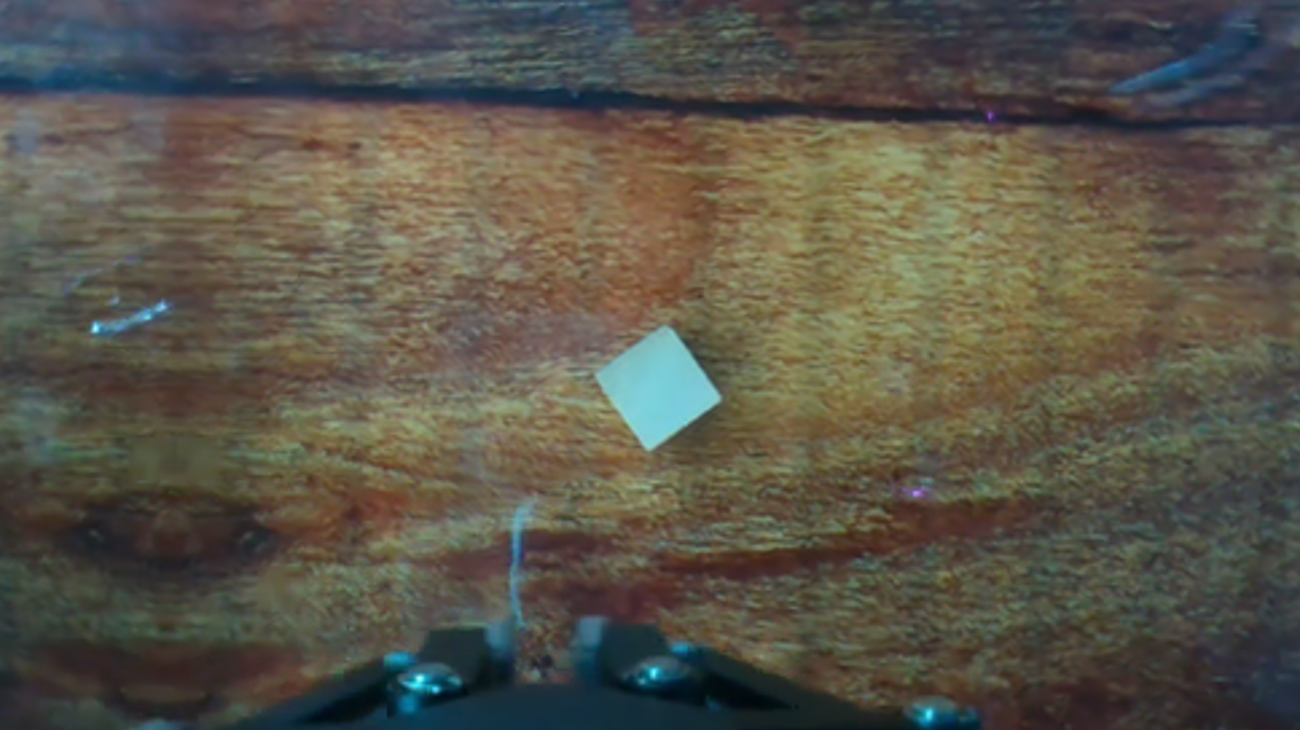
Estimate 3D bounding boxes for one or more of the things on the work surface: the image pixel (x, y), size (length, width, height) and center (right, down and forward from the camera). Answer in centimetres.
- white square block: [656, 387]; [3.1, 3.1, 2.5]; [0.2, 0.7, 41.2] cm

